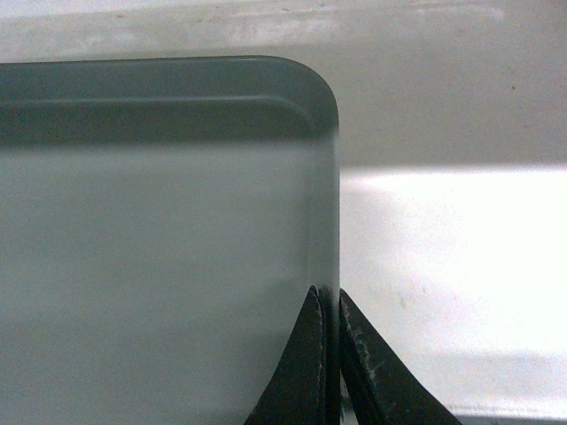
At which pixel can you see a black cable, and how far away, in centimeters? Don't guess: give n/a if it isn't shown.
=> n/a
Give the pixel coordinates of the tray. Don't guess: give n/a if it isn't shown.
=> [160, 249]
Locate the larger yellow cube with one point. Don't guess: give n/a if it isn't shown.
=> n/a
